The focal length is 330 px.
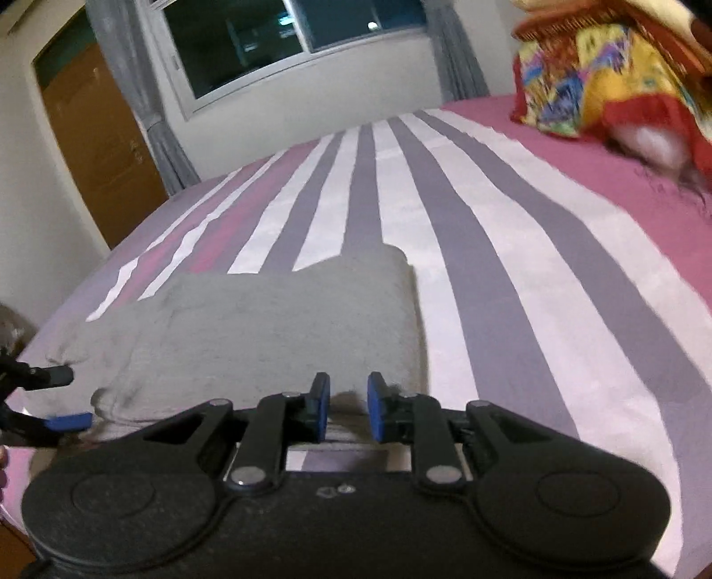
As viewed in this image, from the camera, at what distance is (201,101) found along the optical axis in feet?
5.29

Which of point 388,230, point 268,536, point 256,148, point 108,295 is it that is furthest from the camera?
point 256,148

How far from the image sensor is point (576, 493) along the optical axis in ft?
0.14

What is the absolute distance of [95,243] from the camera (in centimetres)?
205.8

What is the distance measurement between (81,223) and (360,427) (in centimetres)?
287.8

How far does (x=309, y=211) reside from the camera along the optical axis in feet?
1.56

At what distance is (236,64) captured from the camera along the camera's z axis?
152.2cm

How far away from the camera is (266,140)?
1769mm

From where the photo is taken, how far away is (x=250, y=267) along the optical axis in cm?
38.8

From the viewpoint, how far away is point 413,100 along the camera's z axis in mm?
1628

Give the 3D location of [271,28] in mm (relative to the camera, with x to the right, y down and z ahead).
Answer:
(-467, -1641, 1398)

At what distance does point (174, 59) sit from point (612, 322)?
7.791 feet

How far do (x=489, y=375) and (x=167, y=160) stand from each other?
84.65 inches

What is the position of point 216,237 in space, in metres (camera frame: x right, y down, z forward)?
(-0.235, -0.121, 0.542)

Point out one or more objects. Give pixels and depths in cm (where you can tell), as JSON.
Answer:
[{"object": "multicoloured blanket", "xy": [592, 80]}, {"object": "window", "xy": [289, 40]}, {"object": "wooden door", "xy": [98, 147], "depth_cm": 164.9}, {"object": "striped bedsheet", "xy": [511, 249], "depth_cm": 25.9}, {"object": "grey pants", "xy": [276, 321]}]

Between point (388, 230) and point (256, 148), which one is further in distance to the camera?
point (256, 148)

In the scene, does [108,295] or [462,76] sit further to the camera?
[462,76]

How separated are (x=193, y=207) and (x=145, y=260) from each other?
0.32 m
